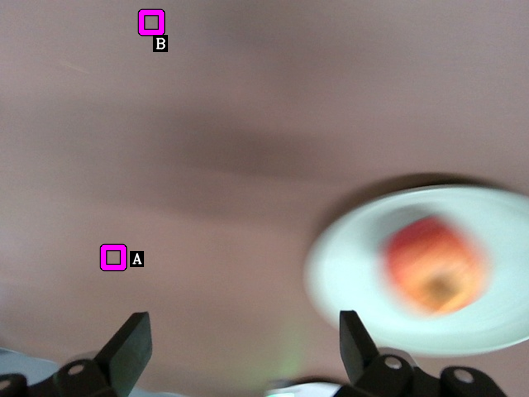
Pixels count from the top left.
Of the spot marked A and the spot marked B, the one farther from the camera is the spot marked A.
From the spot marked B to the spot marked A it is 32.1 centimeters.
